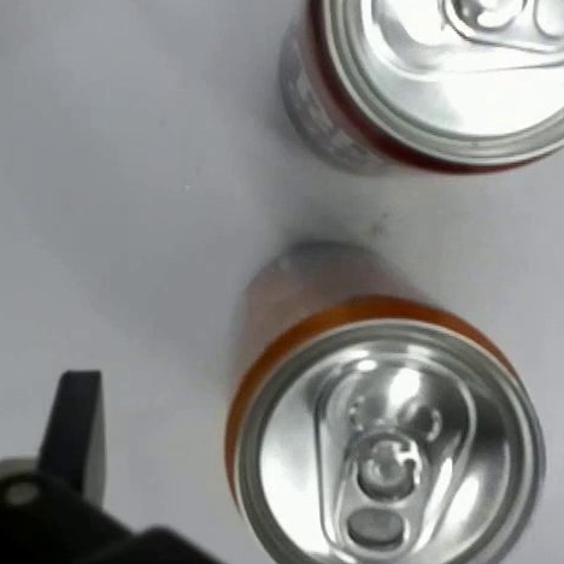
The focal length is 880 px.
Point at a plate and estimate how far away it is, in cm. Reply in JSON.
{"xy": [68, 176], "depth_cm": 25.6}
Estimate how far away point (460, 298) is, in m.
0.25
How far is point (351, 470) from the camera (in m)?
0.16
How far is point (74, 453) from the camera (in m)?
0.13
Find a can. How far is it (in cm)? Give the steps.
Location: (385, 435)
Edge pixels: (228, 416), (535, 416)
Size in the image = 535 - 228 = 307 px
Real size ~ 5.4 cm
Depth = focal length * real size / size in the image = 880 * 5.4 / 307 = 15.5 cm
